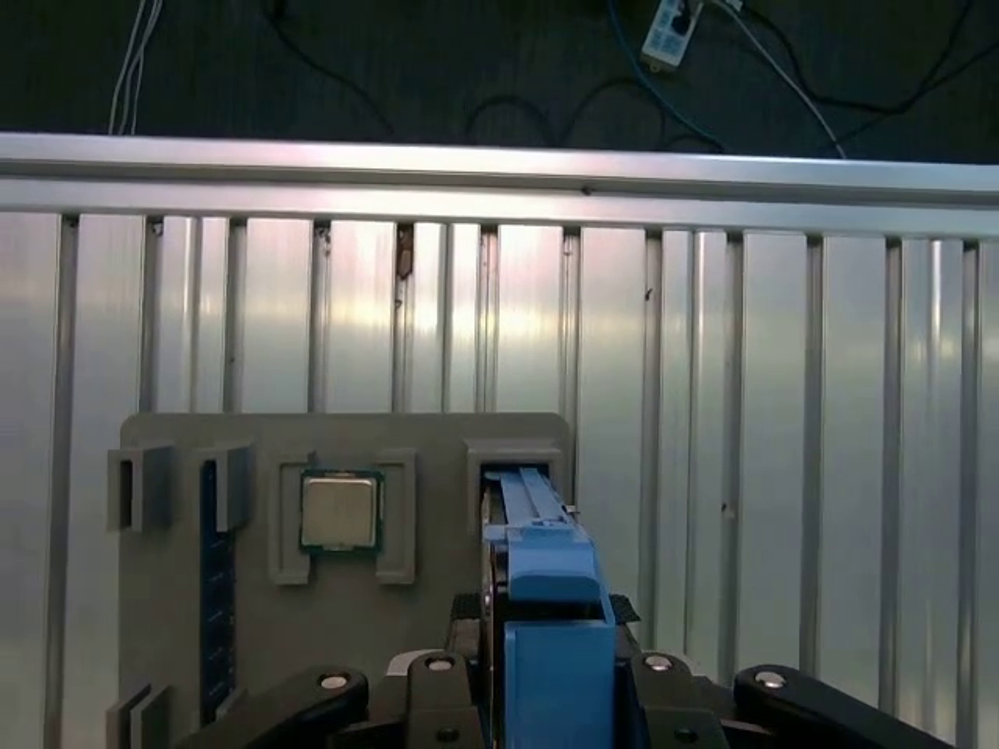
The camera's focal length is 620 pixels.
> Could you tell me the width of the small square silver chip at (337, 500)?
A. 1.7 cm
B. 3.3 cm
B.
